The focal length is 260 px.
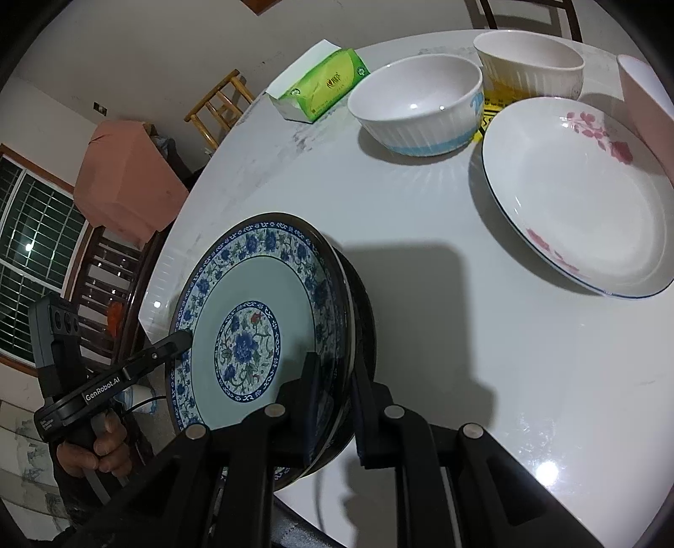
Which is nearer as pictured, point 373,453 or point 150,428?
point 373,453

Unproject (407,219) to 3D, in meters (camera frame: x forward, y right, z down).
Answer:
(0.182, 0.056, -0.054)

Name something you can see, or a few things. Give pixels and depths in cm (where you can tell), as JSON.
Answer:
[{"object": "blue-banded white bowl", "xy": [417, 106], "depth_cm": 19.6}, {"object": "pink bowl", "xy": [645, 97]}, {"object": "pink-flowered white plate", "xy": [577, 198]}]

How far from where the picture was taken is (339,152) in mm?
254

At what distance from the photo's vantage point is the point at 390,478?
0.417ft

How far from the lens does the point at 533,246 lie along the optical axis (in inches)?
3.99

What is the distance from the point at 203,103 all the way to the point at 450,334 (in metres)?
1.548

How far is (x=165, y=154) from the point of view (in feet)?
5.359

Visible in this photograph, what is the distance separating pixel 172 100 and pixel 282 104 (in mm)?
1723

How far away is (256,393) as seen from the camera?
159 mm

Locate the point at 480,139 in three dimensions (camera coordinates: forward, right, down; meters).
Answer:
(0.167, 0.126, -0.131)

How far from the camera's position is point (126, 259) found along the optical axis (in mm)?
2056

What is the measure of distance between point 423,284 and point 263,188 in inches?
9.82

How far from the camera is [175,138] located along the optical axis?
1.639m

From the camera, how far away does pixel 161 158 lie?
1.519 meters

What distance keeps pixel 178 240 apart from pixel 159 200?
1.752 meters

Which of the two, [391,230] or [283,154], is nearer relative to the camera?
[391,230]

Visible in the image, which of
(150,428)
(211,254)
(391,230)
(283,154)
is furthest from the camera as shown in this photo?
(150,428)
